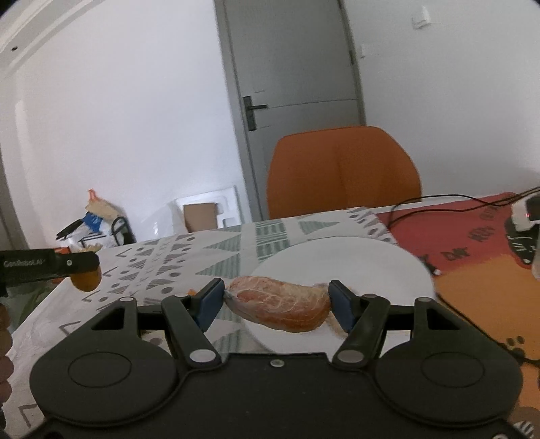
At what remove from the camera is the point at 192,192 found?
1.727 m

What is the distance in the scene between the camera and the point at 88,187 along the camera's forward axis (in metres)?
1.652

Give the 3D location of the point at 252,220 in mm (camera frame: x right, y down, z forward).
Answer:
(-180, -25, 1809)

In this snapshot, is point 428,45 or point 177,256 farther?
point 428,45

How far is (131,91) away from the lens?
55.91 inches

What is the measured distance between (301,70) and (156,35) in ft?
3.585

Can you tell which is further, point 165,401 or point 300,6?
point 300,6

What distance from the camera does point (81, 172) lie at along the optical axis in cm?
160.1

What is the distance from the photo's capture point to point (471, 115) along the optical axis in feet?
1.997

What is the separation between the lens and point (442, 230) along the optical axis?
1.270 ft

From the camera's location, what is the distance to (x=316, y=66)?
1430mm

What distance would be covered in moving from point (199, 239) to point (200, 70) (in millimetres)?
1439

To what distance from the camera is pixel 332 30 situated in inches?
52.20

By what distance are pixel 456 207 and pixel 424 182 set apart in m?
0.692

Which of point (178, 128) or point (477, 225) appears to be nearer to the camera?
point (477, 225)

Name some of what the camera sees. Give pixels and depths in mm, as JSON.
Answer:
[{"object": "peeled segment", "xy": [278, 304], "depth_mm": 110}, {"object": "white plate", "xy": [354, 260], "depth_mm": 314}, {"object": "orange", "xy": [86, 278], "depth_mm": 184}]

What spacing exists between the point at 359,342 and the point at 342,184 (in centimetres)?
74.5

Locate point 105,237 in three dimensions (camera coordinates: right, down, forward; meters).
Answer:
(-1.299, 0.107, 1.586)
